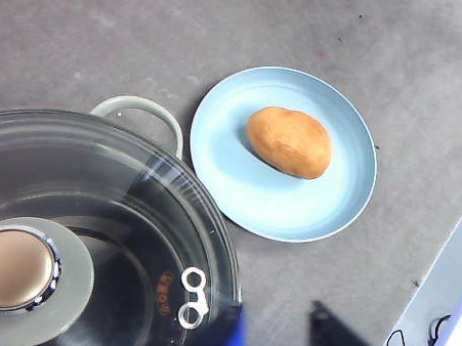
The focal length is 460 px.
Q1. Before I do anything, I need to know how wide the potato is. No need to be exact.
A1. 6 centimeters

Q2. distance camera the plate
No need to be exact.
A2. 48 centimeters

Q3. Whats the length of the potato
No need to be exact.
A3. 9 centimeters

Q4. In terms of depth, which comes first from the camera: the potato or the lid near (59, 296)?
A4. The lid

